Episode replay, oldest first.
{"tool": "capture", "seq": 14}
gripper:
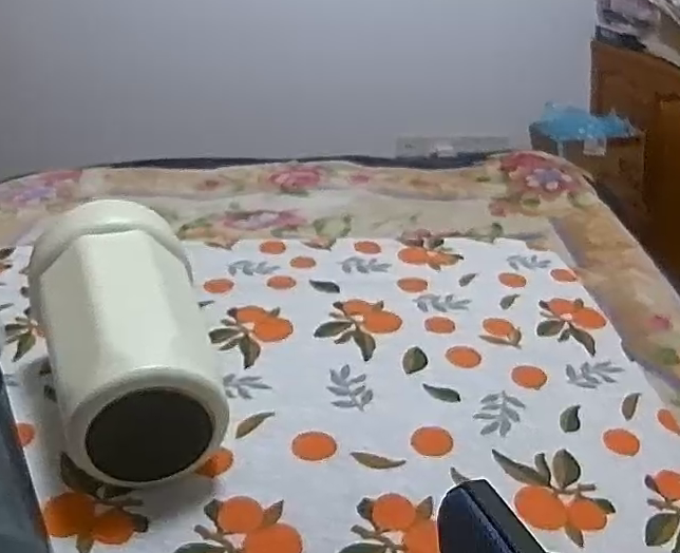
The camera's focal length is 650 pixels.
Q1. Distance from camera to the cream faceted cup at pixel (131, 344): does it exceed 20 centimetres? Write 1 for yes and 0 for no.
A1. 1

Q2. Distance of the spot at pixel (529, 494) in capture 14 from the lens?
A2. 27.3 centimetres

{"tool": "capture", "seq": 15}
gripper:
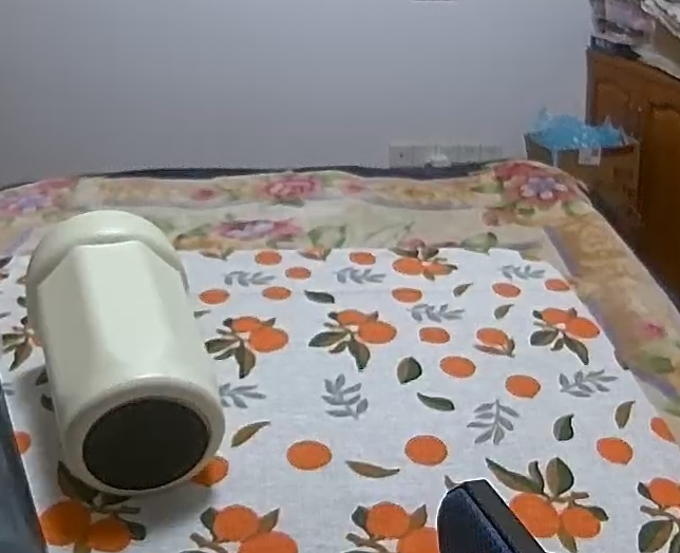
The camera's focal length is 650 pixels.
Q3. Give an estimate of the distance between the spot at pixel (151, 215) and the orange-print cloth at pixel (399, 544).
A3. 115.4 centimetres

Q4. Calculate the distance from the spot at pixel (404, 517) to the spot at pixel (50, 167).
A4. 231.4 centimetres

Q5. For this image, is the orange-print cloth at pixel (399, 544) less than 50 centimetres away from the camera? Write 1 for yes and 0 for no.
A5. 1

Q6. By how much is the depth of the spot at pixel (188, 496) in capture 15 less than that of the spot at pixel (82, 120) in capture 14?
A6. 190.7 centimetres

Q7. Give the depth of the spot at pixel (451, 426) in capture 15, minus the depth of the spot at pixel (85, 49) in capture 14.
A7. -173.9 centimetres

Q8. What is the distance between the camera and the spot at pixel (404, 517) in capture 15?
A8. 26.7 centimetres

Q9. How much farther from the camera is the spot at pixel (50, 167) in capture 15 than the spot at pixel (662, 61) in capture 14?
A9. 49.5 centimetres

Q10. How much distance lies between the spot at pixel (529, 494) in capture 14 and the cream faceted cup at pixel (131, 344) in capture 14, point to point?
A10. 18.6 centimetres

